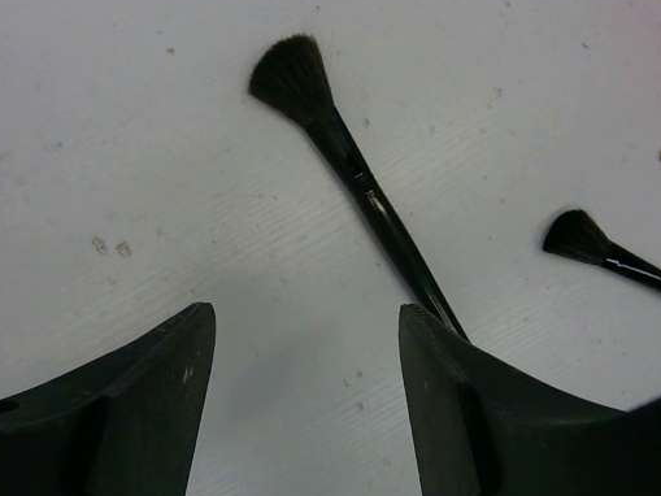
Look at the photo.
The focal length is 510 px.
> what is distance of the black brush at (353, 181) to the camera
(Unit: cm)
roughly 24.6 cm
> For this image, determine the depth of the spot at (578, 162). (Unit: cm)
roughly 27.4 cm
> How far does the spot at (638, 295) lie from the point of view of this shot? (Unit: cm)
roughly 27.4 cm
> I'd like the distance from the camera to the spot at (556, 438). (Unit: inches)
roughly 2.0 in
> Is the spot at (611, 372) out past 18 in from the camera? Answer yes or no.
no
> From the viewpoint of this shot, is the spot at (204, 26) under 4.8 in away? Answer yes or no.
no
